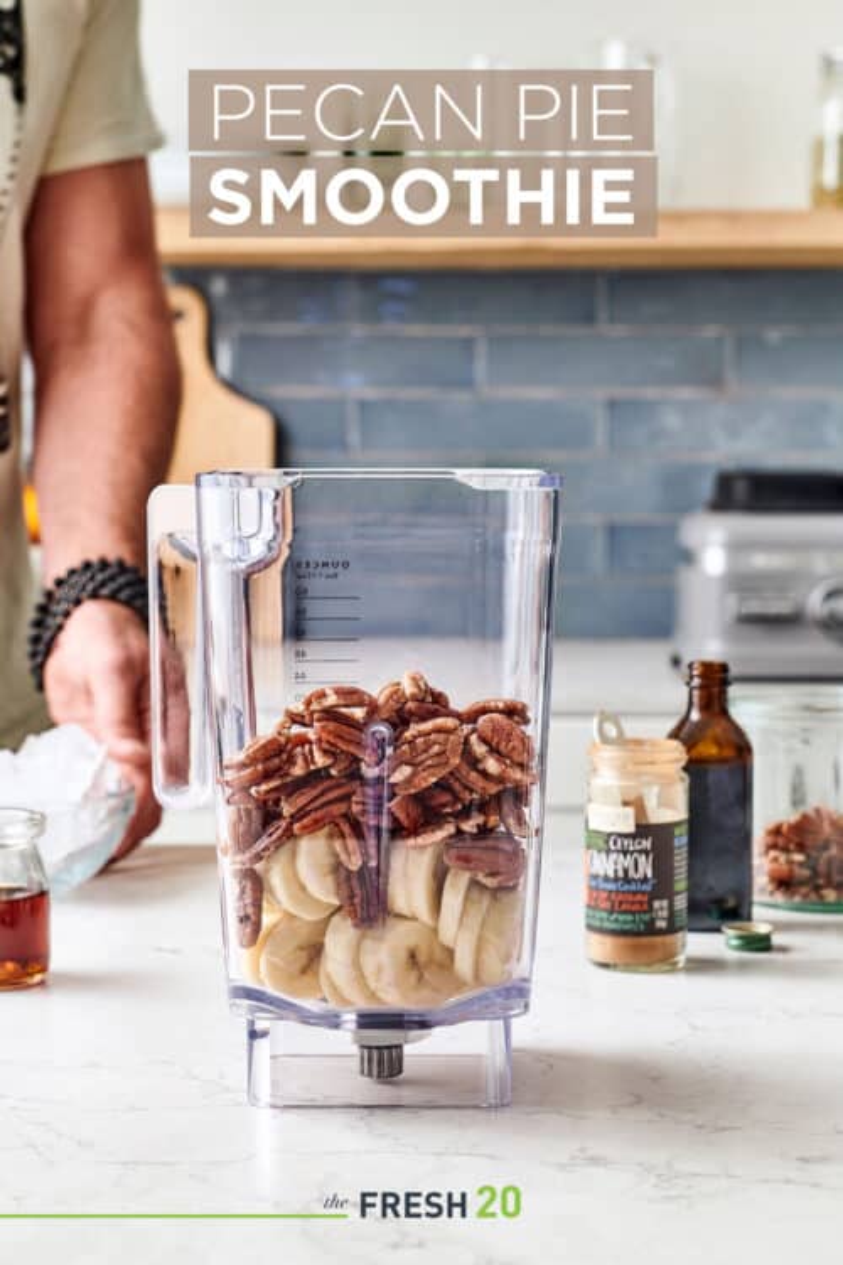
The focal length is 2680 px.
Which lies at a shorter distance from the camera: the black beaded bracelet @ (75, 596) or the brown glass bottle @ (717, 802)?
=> the brown glass bottle
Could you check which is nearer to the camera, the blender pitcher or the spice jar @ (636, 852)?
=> the blender pitcher
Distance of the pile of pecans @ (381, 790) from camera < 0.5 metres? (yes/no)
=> no
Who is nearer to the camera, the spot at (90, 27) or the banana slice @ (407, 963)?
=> the banana slice @ (407, 963)
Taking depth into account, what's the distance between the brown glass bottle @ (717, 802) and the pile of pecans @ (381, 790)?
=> 0.320 metres
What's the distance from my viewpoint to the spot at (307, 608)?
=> 1.077 metres
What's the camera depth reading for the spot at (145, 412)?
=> 1.764 metres
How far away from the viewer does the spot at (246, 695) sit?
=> 1.097 metres
